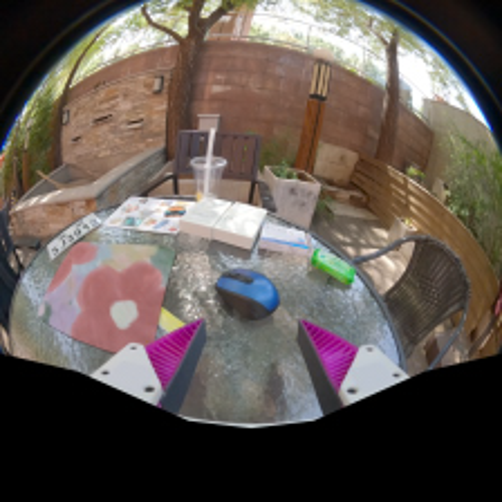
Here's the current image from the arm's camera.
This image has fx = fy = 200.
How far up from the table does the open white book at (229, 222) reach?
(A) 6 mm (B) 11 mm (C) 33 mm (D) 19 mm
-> C
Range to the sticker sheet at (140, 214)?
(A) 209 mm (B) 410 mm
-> B
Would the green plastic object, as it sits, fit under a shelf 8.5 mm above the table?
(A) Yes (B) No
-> B
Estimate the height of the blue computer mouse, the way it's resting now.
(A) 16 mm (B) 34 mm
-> B
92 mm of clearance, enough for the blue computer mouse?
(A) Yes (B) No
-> A
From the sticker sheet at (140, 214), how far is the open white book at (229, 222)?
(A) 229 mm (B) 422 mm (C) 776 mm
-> A
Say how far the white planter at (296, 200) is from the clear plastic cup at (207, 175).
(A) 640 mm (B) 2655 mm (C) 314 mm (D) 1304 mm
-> D
